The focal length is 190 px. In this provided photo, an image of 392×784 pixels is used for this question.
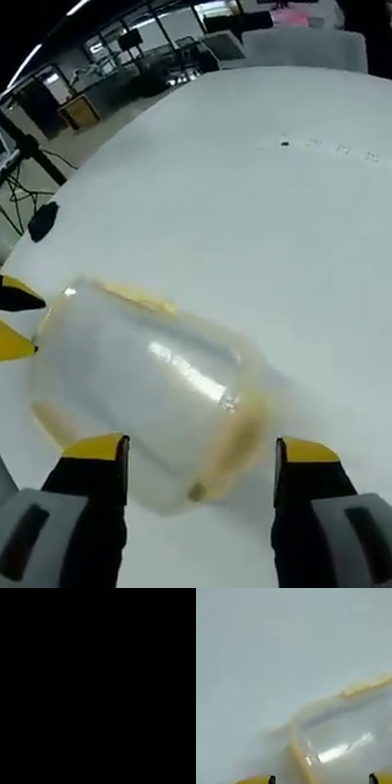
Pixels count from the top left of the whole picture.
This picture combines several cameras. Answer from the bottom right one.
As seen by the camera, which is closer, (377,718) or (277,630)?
(377,718)

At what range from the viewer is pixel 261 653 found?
9.92 inches

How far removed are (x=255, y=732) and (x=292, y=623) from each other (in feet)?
0.57

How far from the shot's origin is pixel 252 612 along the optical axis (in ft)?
0.94

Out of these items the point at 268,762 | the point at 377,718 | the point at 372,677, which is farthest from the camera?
the point at 372,677

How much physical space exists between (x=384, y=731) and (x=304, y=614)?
0.22 m

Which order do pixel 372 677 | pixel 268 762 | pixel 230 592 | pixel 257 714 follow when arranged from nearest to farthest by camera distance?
pixel 268 762 < pixel 257 714 < pixel 372 677 < pixel 230 592

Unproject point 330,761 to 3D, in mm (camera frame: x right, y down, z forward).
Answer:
(39, 86, 202)

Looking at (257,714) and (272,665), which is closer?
(257,714)

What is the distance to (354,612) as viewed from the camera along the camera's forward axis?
1.096ft

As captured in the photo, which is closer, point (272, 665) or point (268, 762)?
point (268, 762)

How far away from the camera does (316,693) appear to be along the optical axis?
240 millimetres

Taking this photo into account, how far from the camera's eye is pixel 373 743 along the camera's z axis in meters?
0.22

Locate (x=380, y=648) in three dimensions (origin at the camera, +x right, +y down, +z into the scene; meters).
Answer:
(0.147, -0.065, 0.302)

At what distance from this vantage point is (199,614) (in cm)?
26.6

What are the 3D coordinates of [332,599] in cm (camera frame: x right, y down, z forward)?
(6.9, -16.8, 33.9)

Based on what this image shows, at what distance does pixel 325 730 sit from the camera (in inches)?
8.63

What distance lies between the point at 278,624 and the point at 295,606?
0.184ft

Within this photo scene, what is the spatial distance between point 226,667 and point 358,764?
201 mm

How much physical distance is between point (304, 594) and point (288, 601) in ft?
0.12

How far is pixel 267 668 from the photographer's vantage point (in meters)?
0.24

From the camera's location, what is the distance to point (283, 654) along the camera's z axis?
0.845ft
